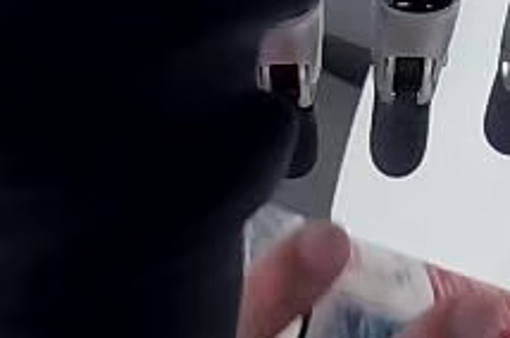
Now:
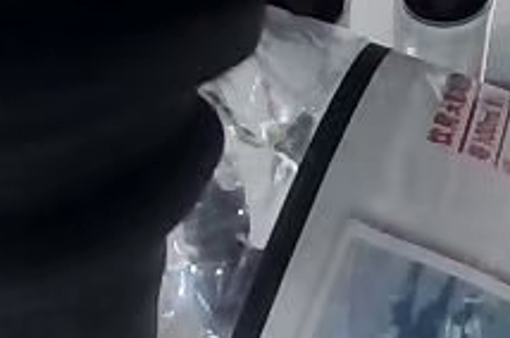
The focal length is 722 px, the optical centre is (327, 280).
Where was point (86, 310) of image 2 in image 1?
on the gripper
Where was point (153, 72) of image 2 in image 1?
on the gripper
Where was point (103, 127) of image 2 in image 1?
on the gripper
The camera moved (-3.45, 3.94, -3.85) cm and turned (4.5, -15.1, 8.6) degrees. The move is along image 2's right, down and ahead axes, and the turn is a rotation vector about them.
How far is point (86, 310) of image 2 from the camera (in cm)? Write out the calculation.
Same point in image 1: it moves with the camera, so can't triangulate
Estimated depth ≈ 5.8 cm
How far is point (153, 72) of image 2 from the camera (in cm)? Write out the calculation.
Same point in image 1: it moves with the camera, so can't triangulate
Estimated depth ≈ 5.1 cm
